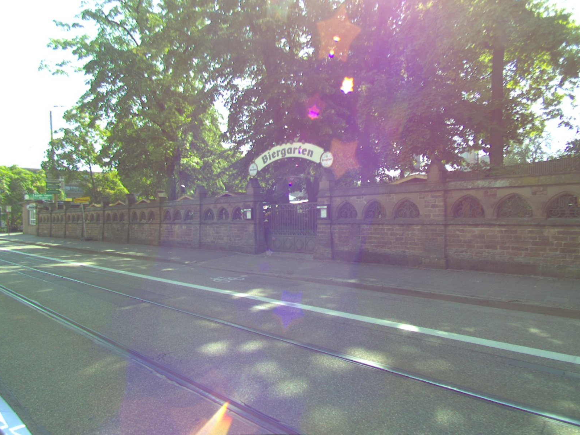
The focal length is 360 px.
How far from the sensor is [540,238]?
823cm

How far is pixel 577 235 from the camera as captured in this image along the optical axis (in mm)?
7806

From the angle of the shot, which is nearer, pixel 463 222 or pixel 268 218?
pixel 463 222

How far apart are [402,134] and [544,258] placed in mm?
6078

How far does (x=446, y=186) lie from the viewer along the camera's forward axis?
9.45 metres

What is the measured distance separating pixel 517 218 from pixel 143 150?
22111 mm

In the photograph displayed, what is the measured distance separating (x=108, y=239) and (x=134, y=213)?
3.58 m

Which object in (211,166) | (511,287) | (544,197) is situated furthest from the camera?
(211,166)

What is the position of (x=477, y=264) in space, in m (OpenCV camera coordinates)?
(4.55, 1.10, 9.01)

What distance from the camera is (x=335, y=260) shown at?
11.5 m

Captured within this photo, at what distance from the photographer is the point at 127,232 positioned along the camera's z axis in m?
20.7

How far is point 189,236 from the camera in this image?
16.9 metres

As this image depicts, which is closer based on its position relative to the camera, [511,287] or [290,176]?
[511,287]

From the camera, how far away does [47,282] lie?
28.5 feet

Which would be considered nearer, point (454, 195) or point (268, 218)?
point (454, 195)

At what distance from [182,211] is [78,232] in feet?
44.2

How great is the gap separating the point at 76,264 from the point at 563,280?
1433 centimetres

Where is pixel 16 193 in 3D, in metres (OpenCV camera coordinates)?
(-37.07, -3.13, 47.40)

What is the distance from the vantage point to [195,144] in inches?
1083

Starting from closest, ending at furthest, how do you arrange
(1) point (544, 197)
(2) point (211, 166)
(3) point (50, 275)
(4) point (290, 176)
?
(1) point (544, 197), (3) point (50, 275), (4) point (290, 176), (2) point (211, 166)

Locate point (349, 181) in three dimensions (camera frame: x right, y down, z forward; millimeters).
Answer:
(2088, -1235, 12814)

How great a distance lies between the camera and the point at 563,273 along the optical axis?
797cm

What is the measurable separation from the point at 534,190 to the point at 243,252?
9539 mm
